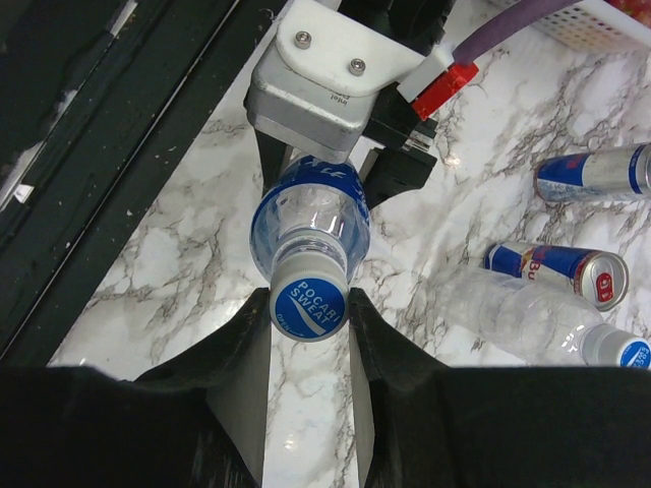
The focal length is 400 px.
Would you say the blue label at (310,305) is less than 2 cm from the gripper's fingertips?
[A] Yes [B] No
A
